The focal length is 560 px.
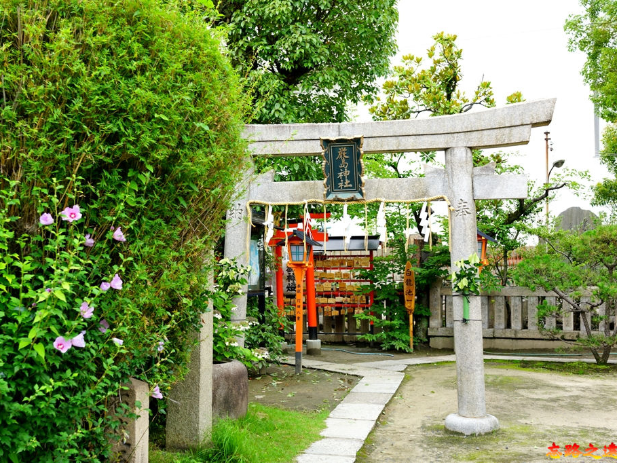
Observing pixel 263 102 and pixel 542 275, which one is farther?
pixel 542 275

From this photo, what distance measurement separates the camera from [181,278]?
11.0 feet

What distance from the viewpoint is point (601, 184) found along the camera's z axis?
1790 centimetres

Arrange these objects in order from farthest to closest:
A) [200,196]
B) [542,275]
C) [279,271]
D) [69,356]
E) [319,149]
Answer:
[279,271]
[542,275]
[319,149]
[200,196]
[69,356]

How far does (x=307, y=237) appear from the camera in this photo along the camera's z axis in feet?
34.9

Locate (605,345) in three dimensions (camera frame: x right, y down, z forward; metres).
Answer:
(5.52, 2.12, 10.42)

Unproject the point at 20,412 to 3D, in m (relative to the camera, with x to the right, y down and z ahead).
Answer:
(-1.28, 0.81, 2.48)

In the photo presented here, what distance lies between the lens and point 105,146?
2905mm

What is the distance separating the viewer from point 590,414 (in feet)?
23.1

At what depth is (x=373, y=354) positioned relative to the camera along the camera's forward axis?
12434 mm

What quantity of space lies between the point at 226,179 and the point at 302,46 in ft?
26.3

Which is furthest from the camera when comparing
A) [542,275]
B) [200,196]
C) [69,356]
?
[542,275]

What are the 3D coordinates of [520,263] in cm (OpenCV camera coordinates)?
(402, 61, 1062)

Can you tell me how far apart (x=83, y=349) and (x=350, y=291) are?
1185 cm

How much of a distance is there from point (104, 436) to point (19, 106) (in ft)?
6.00

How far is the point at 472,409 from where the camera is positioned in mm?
6244

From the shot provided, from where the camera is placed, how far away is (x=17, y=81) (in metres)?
2.75

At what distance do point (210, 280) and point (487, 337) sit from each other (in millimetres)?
10033

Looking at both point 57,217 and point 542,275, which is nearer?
point 57,217

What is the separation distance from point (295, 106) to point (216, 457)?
812 centimetres

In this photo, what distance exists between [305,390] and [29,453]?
5961 mm

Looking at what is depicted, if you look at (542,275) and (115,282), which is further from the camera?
(542,275)

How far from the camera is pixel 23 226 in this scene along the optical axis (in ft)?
9.05
